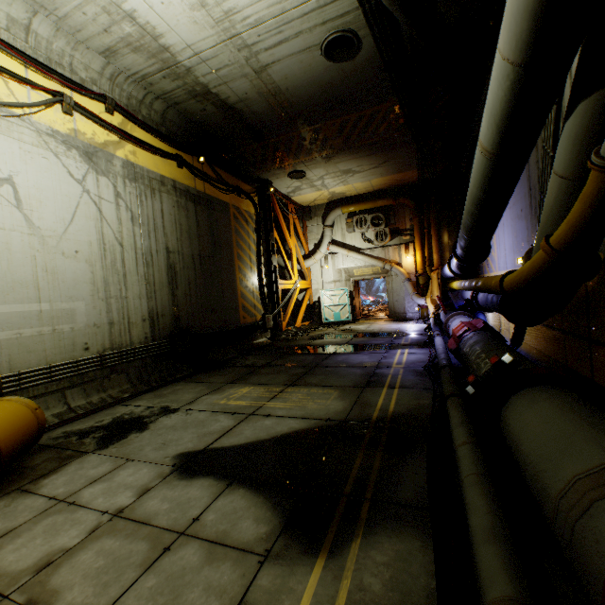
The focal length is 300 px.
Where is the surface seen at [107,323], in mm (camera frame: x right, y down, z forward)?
(-4167, 454, 6457)

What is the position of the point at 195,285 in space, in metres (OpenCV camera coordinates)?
(-3.20, -0.52, 9.03)

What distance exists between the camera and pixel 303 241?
705 inches

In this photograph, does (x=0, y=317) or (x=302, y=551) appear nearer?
(x=302, y=551)

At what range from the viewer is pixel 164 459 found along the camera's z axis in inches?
140

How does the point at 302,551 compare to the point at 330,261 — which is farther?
the point at 330,261

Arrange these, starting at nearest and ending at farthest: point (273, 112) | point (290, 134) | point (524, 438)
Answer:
point (524, 438)
point (273, 112)
point (290, 134)

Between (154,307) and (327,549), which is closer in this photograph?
(327,549)

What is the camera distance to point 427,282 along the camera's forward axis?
1560cm

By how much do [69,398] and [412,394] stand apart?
619 cm

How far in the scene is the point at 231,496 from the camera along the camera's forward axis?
9.07 feet

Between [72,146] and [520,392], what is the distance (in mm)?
8357

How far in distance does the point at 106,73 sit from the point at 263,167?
250 inches

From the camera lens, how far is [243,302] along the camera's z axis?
11.4m

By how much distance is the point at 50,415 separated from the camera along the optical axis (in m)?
5.24

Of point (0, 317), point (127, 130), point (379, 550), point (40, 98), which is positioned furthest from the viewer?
point (127, 130)

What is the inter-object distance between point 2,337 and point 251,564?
17.8 feet

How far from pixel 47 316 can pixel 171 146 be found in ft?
18.5

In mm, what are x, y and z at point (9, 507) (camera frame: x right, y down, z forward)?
(-2809, 1965, 2904)

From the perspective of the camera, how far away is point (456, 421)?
323cm

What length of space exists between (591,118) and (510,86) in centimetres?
59

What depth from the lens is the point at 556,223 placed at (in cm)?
276

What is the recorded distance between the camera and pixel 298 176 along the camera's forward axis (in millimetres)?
13453
